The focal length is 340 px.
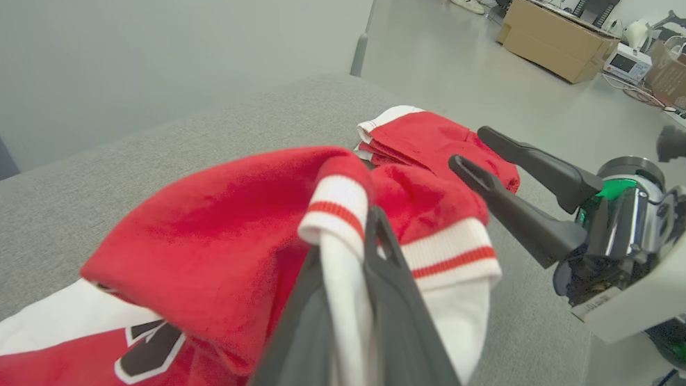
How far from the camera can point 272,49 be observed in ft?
2.747

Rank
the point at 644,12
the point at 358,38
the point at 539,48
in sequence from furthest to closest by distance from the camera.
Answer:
the point at 644,12 → the point at 539,48 → the point at 358,38

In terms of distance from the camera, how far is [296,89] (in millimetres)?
516

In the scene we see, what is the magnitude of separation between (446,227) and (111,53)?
66.8cm

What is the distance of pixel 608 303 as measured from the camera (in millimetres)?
170

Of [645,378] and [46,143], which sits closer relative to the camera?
[46,143]

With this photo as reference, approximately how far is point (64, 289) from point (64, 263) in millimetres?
23

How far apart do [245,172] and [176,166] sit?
0.247 metres

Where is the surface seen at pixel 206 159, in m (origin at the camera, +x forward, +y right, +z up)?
(0.342, -0.137, 0.034)

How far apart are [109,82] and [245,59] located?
0.296m

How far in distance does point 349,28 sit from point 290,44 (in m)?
0.242

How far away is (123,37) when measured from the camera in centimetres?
56.0

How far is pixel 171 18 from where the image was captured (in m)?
0.604

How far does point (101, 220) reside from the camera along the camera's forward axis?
26.2 centimetres

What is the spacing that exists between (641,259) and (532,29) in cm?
269.5

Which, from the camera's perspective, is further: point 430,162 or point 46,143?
point 46,143

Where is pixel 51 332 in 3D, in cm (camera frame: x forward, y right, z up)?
(19.5, -17.5, -8.4)

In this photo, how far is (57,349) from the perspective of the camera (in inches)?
7.23

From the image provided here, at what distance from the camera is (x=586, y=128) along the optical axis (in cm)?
192.6

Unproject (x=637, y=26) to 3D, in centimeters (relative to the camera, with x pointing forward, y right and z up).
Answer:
(302.2, 273.0, 155.3)

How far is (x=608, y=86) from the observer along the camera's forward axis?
8.511ft

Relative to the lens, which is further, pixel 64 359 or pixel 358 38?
pixel 358 38

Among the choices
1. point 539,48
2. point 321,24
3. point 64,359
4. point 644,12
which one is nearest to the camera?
point 64,359
